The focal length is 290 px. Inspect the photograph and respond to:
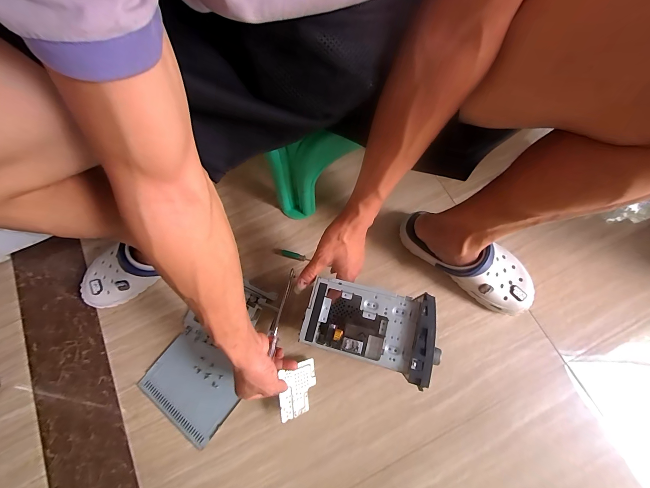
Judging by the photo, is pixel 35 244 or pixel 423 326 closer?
pixel 423 326

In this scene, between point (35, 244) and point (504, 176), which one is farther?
point (35, 244)

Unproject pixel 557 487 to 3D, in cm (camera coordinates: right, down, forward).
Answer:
(39.5, 41.3, 49.2)

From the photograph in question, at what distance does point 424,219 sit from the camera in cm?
53.5

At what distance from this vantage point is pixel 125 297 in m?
0.57

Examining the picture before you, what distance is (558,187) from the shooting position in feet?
0.99

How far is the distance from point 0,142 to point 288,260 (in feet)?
1.53

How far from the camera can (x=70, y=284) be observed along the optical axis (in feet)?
2.02

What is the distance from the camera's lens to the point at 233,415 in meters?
0.53

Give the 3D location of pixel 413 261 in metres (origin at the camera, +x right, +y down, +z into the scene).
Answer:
(0.187, 0.037, 0.613)

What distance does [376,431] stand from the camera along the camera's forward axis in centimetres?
52.2

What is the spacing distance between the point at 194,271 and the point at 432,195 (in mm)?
542

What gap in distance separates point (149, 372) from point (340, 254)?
1.480ft

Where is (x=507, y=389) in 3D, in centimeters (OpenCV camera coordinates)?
(33.7, 26.8, 53.6)

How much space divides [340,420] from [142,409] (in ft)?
1.21

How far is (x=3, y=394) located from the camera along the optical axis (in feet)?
1.78

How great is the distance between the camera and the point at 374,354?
15.68 inches

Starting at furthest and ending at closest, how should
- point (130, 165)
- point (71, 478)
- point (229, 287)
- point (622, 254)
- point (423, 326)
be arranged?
point (622, 254) > point (71, 478) > point (423, 326) > point (229, 287) > point (130, 165)

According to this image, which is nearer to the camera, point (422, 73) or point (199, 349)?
point (422, 73)

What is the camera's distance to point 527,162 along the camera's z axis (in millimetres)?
346

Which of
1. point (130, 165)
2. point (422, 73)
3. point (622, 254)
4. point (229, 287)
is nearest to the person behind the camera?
point (130, 165)

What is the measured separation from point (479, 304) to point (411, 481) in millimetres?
341

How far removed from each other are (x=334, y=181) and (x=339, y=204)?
0.05 m
